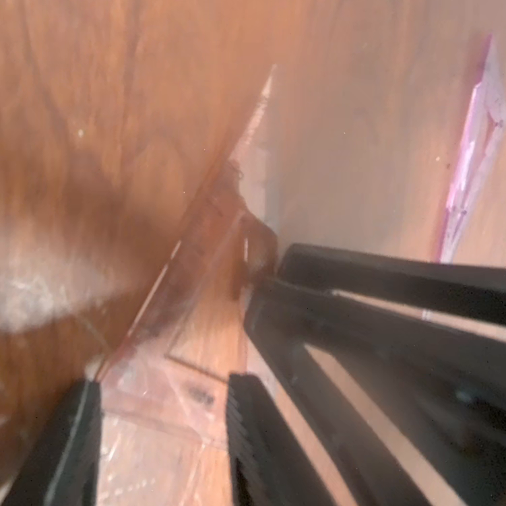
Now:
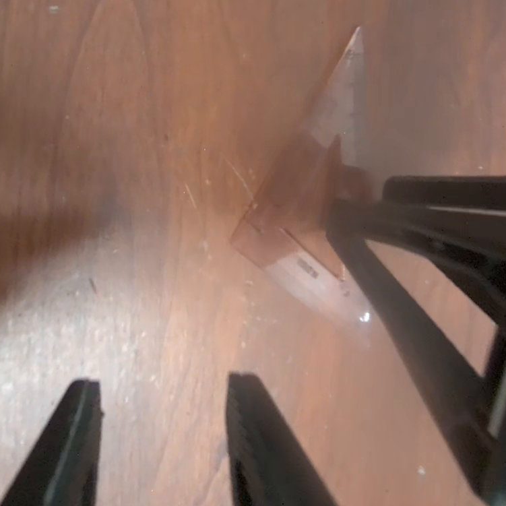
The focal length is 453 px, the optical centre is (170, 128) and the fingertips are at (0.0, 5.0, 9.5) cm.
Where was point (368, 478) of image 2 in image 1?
out of view
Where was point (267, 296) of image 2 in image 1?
[139, 452]
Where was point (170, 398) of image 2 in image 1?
out of view
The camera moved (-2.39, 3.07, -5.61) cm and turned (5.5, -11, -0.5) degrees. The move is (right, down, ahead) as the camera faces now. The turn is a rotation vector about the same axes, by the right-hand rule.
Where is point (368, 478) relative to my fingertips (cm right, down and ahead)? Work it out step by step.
In image 1: out of view, so can't triangulate
Depth: about 19.6 cm
Right of the camera: about 8.6 cm
Down from the camera: about 14.2 cm
Offset = (right, down, depth) - fingertips = (8.6, 14.2, 19.6) - (0.0, 5.0, 9.5) = (8.6, 9.2, 10.1) cm
Would the fingertips close on that exact spot? no
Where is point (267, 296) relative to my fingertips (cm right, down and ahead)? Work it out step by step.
In image 1: (139, 452)
Lens distortion: small
Without the rotation = (139, 452) rotated by (-5.5, 11, 0.5) degrees = (224, 525)
Disparity in y = 525 - 296 = 229 px
Pixels from centre = 525 - 128 = 397 px
Depth = (focal length * move down - pixels from centre * move ahead) / disparity = (453 * 3.07 - 397 * (-5.61)) / 229 = (1390.71 - (-2227.17)) / 229 = 3617.88 / 229 = 15.8 cm
Right of the camera: about 3.4 cm
Down from the camera: about 5.5 cm
Offset = (right, down, depth) - fingertips = (3.4, 5.5, 15.8) - (0.0, 5.0, 9.5) = (3.4, 0.5, 6.3) cm
Would the fingertips close on that exact spot? no
